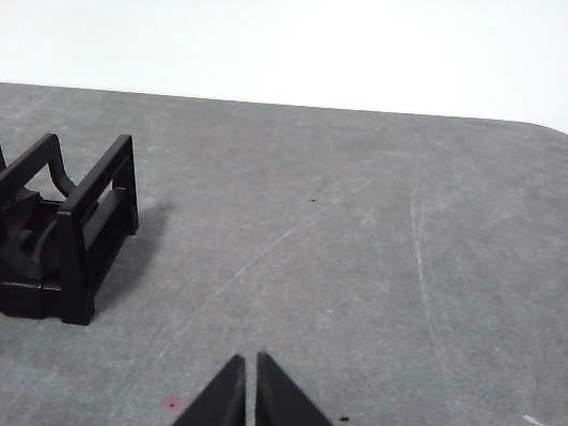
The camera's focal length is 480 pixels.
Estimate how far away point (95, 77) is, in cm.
67.8
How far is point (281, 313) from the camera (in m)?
0.315
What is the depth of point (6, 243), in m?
0.282
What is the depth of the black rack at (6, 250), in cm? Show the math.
Actual size ~ 9.8 cm
Edges: (10, 315), (19, 157)
Size in pixels = sqrt((19 - 10)**2 + (315 - 157)**2) = 158 px
Distance = focal length * actual size / size in pixels = 480 * 9.8 / 158 = 29.8 cm
